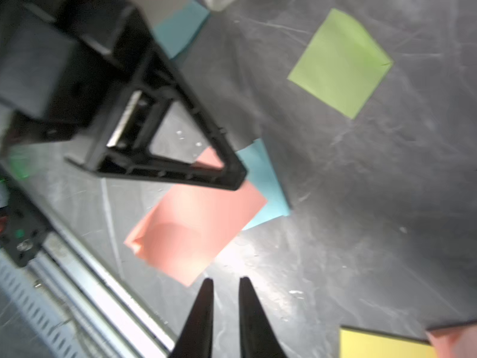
### Trimming the image from the top edge downward, which of the green square or the pink page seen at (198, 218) stays visible longer? Format: JSON
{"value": "the pink page"}

### Would moving the gripper leftward in the image take it from the green square toward the pink page? Format: JSON
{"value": "yes"}

### Suppose I flip the picture like a mirror. Where does the green square land relative to the pink page: left or right? Format: JSON
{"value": "left"}

### If the image is read out row by row starting from the top, is the green square reached after the pink page? Format: JSON
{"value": "no"}

### Moving straight from the camera at a steady speed, which of the green square or the pink page would be reached sooner? Format: JSON
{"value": "the pink page"}

### To make 'the pink page is ___ the camera than the green square' true, which would you put in the blank, closer to or farther from? Format: JSON
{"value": "closer to"}

